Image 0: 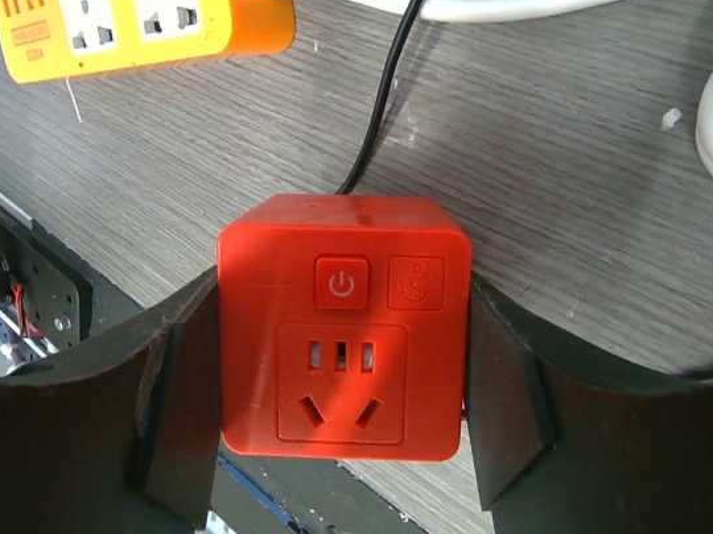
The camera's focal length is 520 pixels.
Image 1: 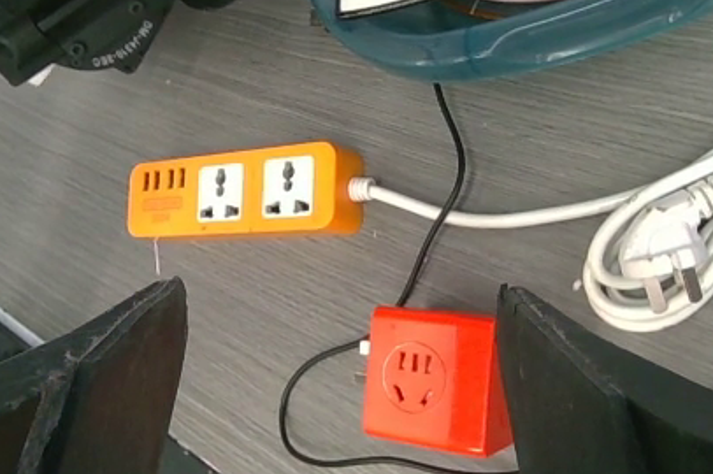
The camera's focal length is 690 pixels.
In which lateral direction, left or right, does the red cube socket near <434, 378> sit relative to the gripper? Right
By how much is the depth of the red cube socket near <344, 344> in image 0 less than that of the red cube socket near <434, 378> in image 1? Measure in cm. 18 centimeters
